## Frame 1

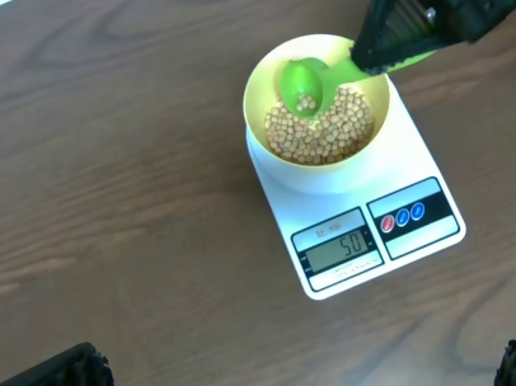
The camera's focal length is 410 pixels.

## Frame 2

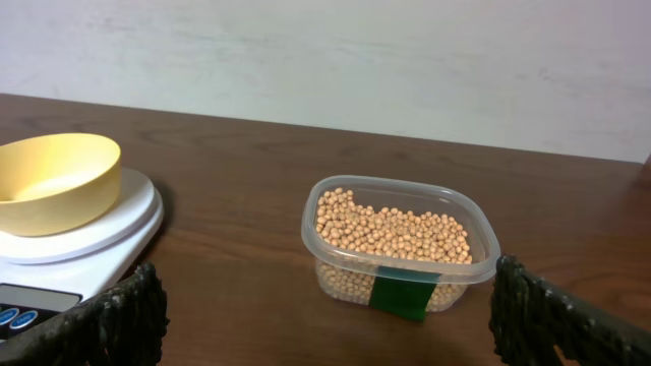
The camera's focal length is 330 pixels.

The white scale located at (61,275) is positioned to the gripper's left.
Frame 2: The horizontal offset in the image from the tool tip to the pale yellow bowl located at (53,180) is 276 millimeters to the left.
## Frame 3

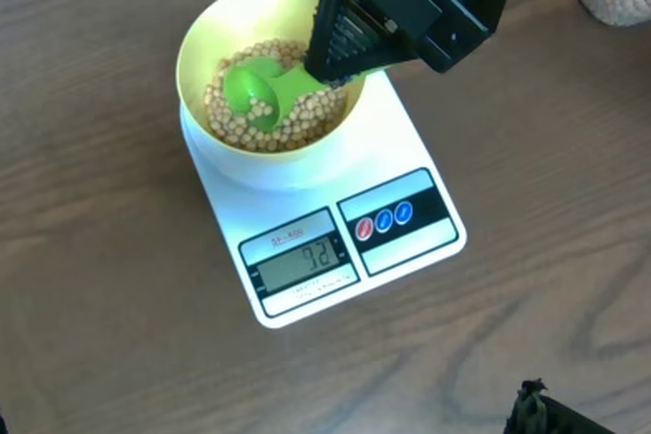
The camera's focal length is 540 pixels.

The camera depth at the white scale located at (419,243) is 360 millimeters.
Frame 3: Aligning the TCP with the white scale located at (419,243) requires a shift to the right.
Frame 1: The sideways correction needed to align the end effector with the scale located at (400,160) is 86 millimeters to the right.
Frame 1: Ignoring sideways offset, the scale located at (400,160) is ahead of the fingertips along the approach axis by 292 millimeters.
